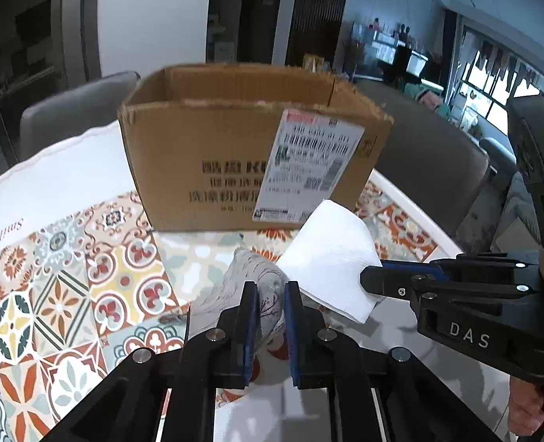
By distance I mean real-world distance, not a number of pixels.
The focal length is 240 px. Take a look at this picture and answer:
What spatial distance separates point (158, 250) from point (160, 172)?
0.297ft

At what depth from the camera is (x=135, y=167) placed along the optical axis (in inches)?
7.15

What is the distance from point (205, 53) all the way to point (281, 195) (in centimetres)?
129.4

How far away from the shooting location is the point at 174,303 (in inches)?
7.92

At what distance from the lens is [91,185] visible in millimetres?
293

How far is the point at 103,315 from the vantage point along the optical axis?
176mm

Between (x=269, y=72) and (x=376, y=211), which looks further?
(x=376, y=211)

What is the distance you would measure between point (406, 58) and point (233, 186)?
3792 mm

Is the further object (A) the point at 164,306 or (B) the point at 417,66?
(B) the point at 417,66

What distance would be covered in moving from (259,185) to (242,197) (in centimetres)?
2.0

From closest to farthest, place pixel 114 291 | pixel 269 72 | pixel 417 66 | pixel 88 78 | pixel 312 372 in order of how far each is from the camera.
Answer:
pixel 312 372 < pixel 114 291 < pixel 269 72 < pixel 88 78 < pixel 417 66

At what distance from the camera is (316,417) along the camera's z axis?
0.477 feet

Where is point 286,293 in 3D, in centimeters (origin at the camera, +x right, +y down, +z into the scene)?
(0.7, 3.3, 10.8)

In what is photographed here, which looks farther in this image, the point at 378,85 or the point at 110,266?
the point at 378,85

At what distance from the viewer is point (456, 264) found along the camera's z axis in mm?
132

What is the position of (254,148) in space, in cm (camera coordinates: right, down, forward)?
(-1.4, -5.8, 18.7)

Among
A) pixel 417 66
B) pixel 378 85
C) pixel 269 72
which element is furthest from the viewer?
pixel 417 66

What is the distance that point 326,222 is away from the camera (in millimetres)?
182

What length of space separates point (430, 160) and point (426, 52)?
4259mm

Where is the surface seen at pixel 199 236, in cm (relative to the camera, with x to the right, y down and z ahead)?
(-7.9, 1.7, 25.7)

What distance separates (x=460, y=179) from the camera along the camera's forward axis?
1.052ft

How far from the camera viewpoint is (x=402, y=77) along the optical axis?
2701mm

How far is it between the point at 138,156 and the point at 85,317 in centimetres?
16.3
